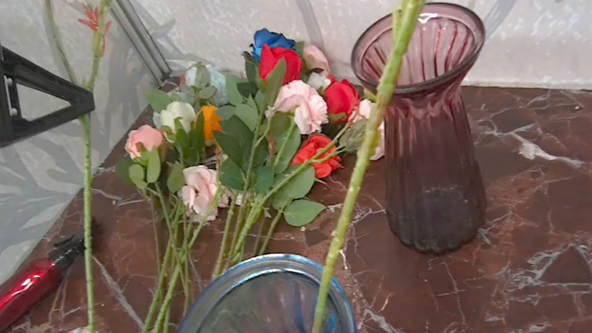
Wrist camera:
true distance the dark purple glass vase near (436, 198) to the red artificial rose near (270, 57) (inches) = 10.9
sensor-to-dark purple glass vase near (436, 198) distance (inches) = 15.5
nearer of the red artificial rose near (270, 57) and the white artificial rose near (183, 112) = red artificial rose
